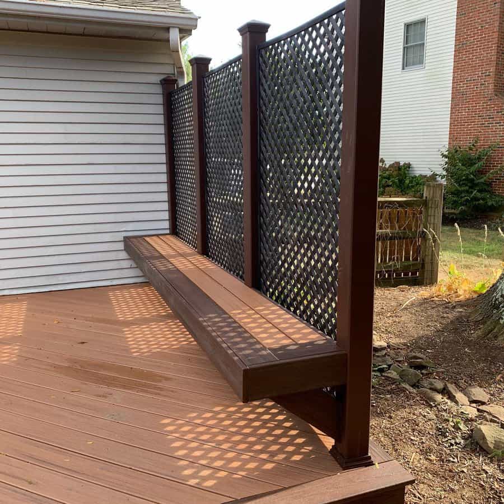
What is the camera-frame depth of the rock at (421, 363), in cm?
339.6
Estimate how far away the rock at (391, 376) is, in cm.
326.6
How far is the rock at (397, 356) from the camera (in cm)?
359.8
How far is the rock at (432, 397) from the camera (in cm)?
297.3
